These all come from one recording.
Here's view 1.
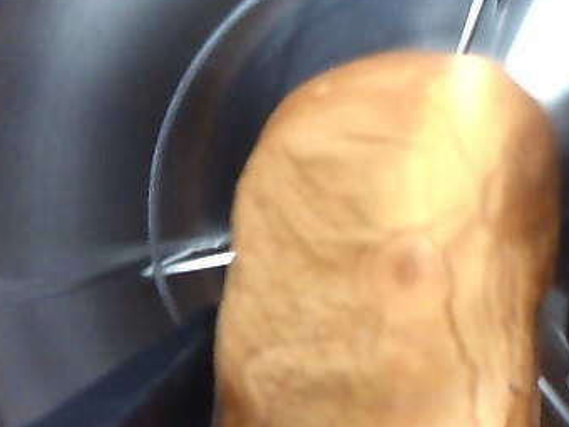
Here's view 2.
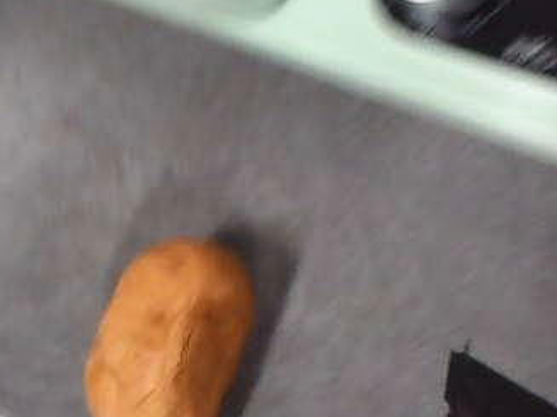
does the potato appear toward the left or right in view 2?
left
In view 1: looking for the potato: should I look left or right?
right
